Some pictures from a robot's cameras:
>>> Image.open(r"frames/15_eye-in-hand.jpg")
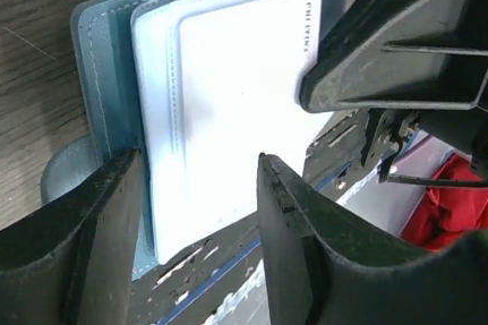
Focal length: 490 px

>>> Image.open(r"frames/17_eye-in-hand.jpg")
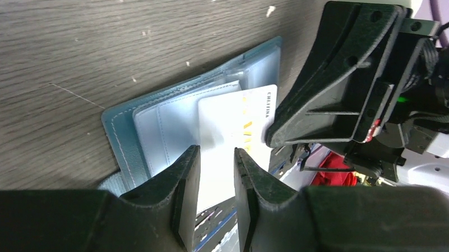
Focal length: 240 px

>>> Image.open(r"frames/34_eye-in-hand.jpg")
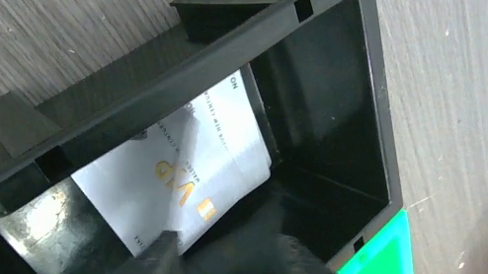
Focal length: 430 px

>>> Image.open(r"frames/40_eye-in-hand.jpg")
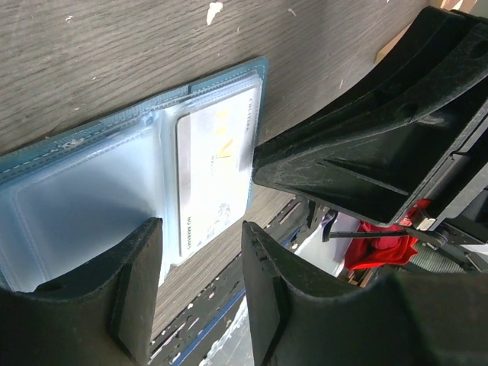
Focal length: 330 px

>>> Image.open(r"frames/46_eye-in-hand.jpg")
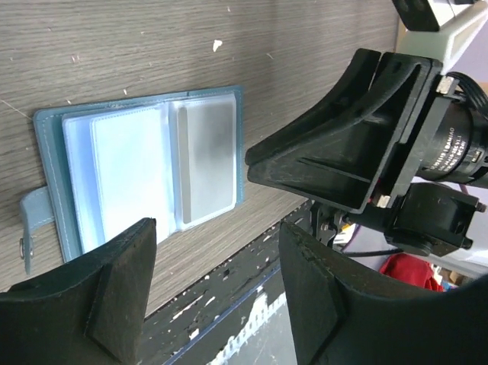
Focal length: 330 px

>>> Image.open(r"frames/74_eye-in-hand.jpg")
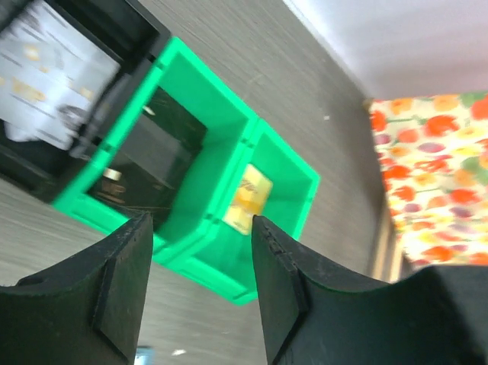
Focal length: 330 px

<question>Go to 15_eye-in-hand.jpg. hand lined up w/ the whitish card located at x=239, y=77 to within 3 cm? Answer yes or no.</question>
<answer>yes</answer>
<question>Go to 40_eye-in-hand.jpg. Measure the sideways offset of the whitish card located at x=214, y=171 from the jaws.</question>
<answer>right: 0.7 cm</answer>
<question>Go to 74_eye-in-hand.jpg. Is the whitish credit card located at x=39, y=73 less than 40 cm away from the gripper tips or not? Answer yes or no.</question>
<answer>yes</answer>
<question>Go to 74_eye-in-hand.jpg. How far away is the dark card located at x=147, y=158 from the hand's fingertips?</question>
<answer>about 20.7 cm</answer>
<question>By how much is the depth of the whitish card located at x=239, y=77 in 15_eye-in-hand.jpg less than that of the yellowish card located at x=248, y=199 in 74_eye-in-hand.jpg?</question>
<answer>26.9 cm</answer>
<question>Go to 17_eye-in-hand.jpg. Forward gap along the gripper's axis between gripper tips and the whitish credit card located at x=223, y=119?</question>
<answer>about 2.1 cm</answer>
